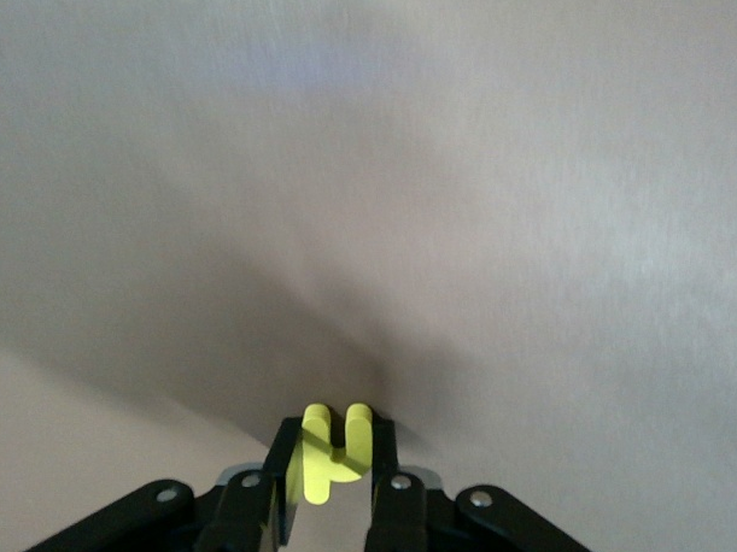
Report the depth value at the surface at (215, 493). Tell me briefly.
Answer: The surface at (215, 493) appears at a camera distance of 12.0cm.
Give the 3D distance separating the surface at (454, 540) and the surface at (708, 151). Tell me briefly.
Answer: From the surface at (454, 540) to the surface at (708, 151) it is 11.9cm.
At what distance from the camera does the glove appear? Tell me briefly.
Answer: I don't see a glove.
